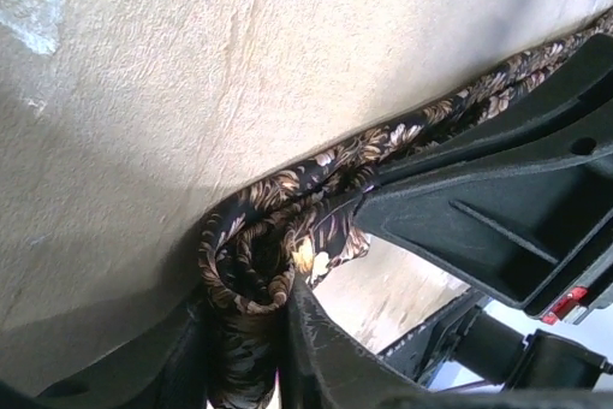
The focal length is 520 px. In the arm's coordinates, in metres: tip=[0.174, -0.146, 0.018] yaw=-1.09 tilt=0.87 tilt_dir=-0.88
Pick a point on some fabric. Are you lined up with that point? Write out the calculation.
Fabric: pixel (283, 237)
Where the gripper would land if it went straight down: (222, 266)
Error right in the image: about 0.011 m
Error up in the image: about 0.012 m
Image right, in the arm's axes = (cos(yaw), sin(yaw)) = (cos(-1.09), sin(-1.09)) = (0.462, -0.887)
Image up, in the arm's axes = (-sin(yaw), cos(yaw)) = (0.887, 0.462)
Move = error right * image right + error up * image up = 0.011 * (0.462, -0.887) + 0.012 * (0.887, 0.462) = (0.016, -0.004) m
Goal = tip + move = (0.174, -0.146) + (0.016, -0.004) = (0.190, -0.150) m
Length of the move = sqrt(0.016^2 + (-0.004)^2) = 0.016 m
Lined up (within 0.02 m)? 0.016 < 0.02, so yes
